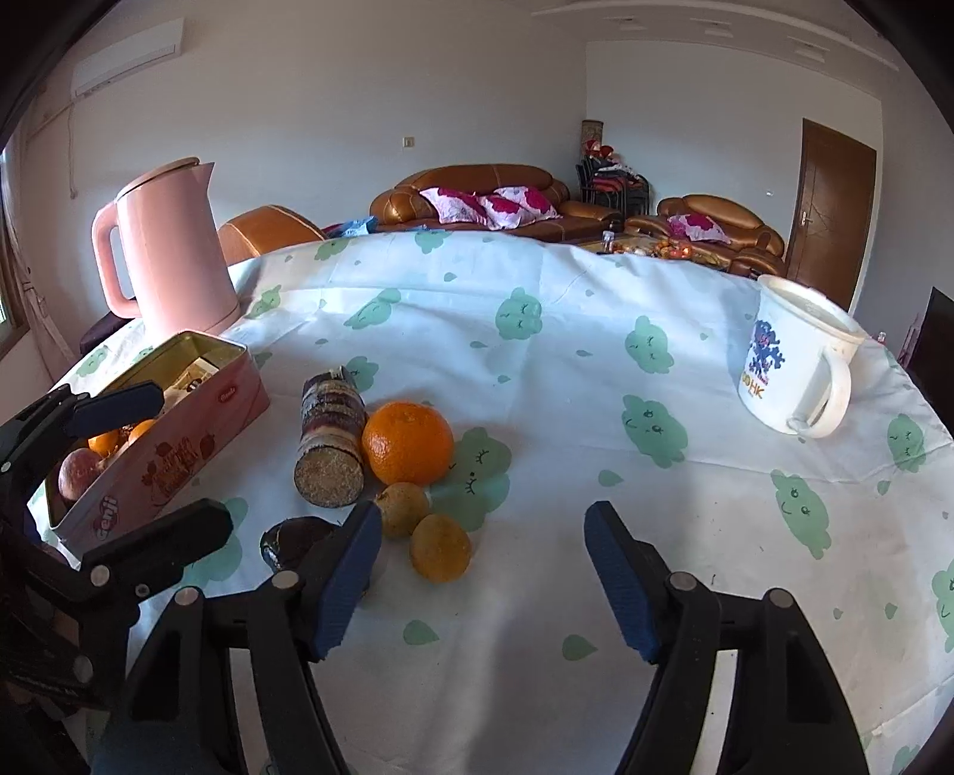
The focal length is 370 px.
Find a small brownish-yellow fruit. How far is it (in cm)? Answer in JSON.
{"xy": [439, 542], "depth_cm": 13.8}
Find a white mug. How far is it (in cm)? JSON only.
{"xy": [776, 378], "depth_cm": 19.5}
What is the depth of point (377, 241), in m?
0.385
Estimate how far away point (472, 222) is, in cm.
215.8
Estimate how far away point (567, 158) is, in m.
3.383
